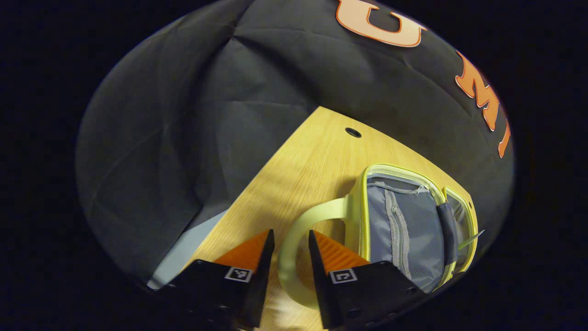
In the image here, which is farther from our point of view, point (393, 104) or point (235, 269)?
point (393, 104)

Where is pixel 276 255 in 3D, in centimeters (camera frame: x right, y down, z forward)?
(-2.0, 11.5, 13.7)

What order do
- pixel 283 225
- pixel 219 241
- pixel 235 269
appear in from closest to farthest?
pixel 235 269 < pixel 219 241 < pixel 283 225

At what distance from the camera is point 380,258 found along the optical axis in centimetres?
12.2

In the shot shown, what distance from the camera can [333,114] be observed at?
1.606ft

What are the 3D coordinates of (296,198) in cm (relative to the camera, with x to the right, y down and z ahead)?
(0.5, 5.2, 20.8)

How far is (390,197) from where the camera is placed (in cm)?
19.4

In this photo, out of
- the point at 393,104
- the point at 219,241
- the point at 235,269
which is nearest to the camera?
the point at 235,269

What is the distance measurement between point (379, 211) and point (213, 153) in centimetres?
58.1

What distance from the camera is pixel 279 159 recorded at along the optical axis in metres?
0.263

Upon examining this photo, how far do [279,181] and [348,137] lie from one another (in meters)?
0.275

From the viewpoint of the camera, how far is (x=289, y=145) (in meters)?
0.302

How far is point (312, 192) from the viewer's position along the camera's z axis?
0.223 meters

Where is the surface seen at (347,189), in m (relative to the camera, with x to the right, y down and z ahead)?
(0.097, 0.044, 0.244)

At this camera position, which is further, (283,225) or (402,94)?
(402,94)

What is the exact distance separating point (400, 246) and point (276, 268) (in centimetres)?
16.6

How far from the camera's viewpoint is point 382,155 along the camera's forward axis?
370mm

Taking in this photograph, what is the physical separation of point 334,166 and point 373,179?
9.4cm

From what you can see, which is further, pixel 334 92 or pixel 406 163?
pixel 334 92

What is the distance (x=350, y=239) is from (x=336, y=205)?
54 mm

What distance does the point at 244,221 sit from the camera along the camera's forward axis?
0.164 meters

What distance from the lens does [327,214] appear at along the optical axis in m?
0.170

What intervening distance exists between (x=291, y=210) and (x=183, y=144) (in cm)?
44.5
